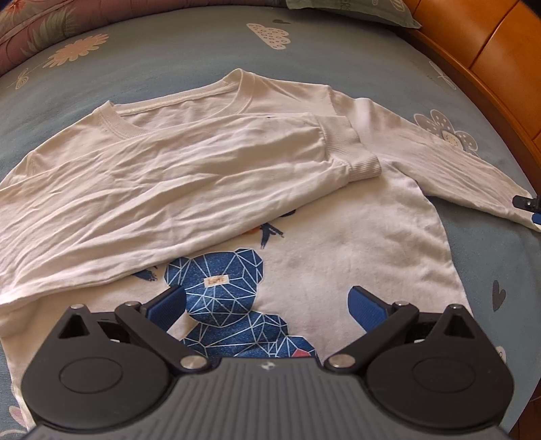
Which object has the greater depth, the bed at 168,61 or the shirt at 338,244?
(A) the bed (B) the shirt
A
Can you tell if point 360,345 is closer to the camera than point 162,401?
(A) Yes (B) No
B
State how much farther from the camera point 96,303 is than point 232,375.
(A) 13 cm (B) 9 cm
B
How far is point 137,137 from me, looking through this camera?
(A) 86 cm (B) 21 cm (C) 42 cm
B
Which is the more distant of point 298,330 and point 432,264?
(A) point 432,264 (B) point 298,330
A
